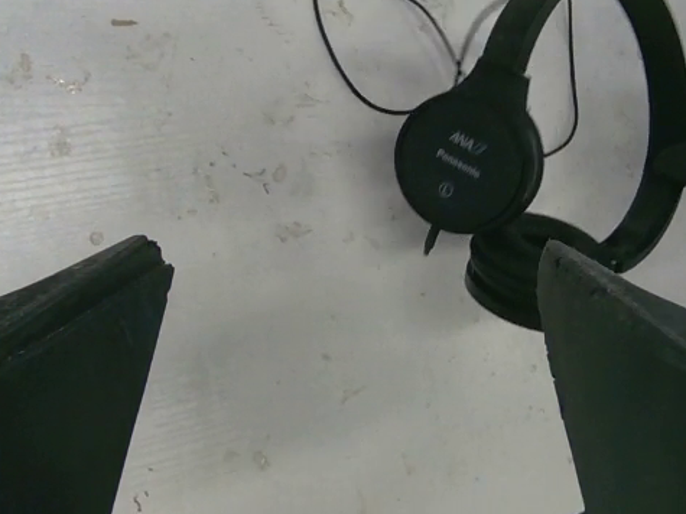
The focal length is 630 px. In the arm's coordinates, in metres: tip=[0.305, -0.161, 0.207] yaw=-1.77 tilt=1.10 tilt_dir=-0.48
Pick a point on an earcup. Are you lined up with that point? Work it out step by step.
Earcup: pixel (504, 250)
Going straight down, the gripper lands at: (182, 259)
Gap right in the picture ~ 0.131 m
Gap up in the picture ~ 0.005 m
Picture right, in the arm's axes = (cos(yaw), sin(yaw)) = (cos(-1.77), sin(-1.77)) = (-0.198, -0.980)
Picture up, in the arm's axes = (-sin(yaw), cos(yaw)) = (0.980, -0.198)
Move = gap right * picture right + gap up * picture up = 0.131 * (-0.198, -0.980) + 0.005 * (0.980, -0.198) = (-0.021, -0.129) m
Goal = tip + move = (0.305, -0.161) + (-0.021, -0.129) = (0.284, -0.290) m
Length of the move = sqrt((-0.021)**2 + (-0.129)**2) = 0.131 m
Lined up (within 0.02 m)? 0.131 >= 0.02, so no
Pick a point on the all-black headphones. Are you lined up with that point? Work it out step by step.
All-black headphones: pixel (471, 156)
Going straight down, the gripper lands at: (182, 259)
Gap right in the picture ~ 0.104 m
Gap up in the picture ~ 0.045 m
Picture right, in the arm's axes = (cos(yaw), sin(yaw)) = (cos(-1.77), sin(-1.77)) = (-0.198, -0.980)
Picture up, in the arm's axes = (-sin(yaw), cos(yaw)) = (0.980, -0.198)
Move = gap right * picture right + gap up * picture up = 0.104 * (-0.198, -0.980) + 0.045 * (0.980, -0.198) = (0.024, -0.111) m
Goal = tip + move = (0.305, -0.161) + (0.024, -0.111) = (0.329, -0.272) m
Length of the move = sqrt(0.024**2 + (-0.111)**2) = 0.114 m
Lined up (within 0.02 m)? 0.114 >= 0.02, so no
